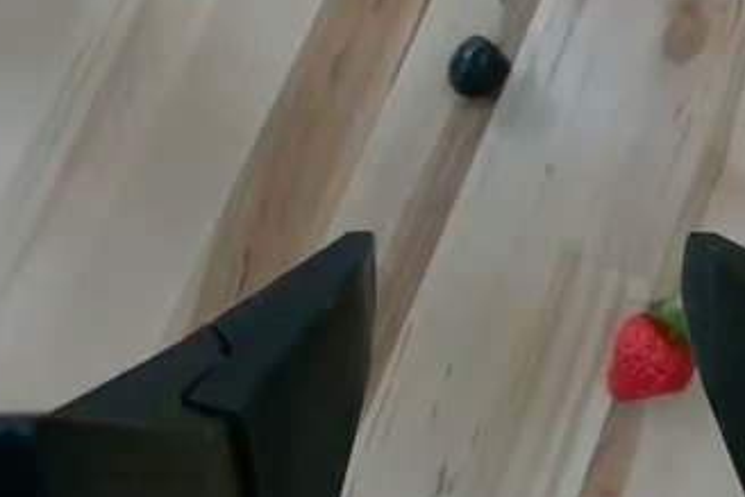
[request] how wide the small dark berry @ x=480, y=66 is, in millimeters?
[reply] 24 millimeters or so.
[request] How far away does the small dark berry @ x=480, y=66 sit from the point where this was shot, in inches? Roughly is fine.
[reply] The small dark berry @ x=480, y=66 sits about 12 inches away.
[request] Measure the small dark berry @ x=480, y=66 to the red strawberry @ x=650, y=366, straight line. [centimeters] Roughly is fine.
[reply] About 13 centimeters apart.
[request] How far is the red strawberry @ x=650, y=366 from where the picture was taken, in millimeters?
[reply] Around 270 millimeters.
